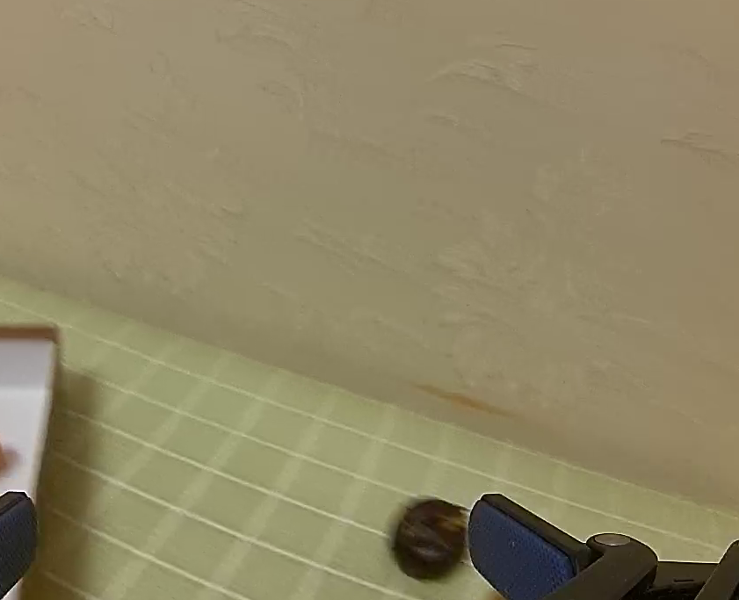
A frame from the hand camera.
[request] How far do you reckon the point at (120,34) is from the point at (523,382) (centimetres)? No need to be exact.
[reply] 34 centimetres
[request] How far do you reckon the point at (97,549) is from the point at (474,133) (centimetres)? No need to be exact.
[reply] 29 centimetres
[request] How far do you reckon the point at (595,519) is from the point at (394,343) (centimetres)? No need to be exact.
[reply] 17 centimetres
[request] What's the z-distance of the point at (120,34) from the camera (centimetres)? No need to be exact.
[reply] 39 centimetres
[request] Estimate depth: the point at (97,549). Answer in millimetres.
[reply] 270 millimetres
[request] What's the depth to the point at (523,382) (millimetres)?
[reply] 412 millimetres
